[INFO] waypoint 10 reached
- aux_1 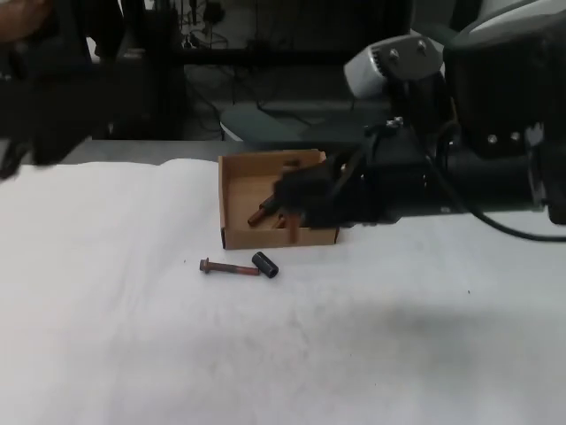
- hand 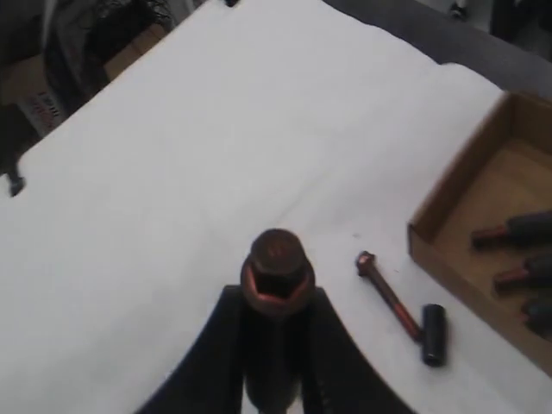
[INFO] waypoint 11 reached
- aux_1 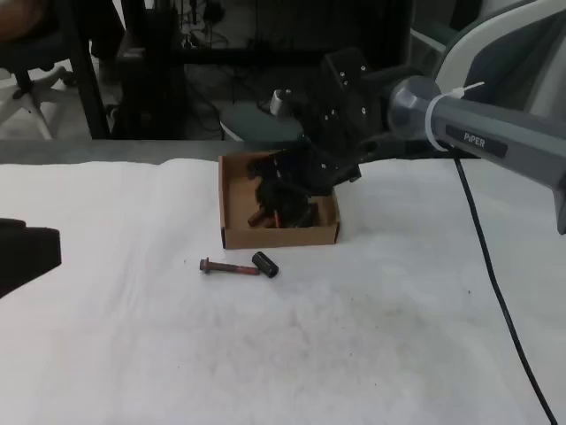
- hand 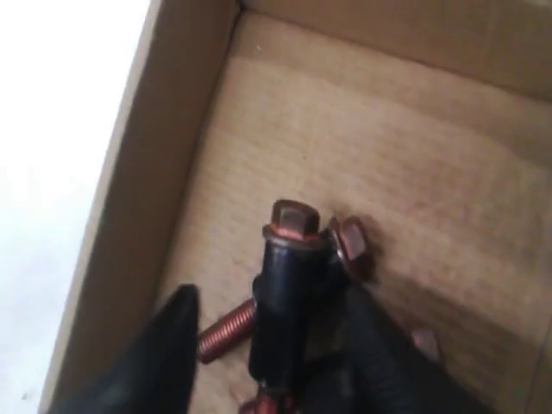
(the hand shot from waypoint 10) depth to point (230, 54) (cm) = 57
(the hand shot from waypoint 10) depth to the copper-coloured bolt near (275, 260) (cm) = 9
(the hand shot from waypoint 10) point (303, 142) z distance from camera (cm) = 45
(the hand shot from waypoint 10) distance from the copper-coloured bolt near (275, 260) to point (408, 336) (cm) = 25
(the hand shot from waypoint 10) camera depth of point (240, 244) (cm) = 41
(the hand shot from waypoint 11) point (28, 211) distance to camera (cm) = 22
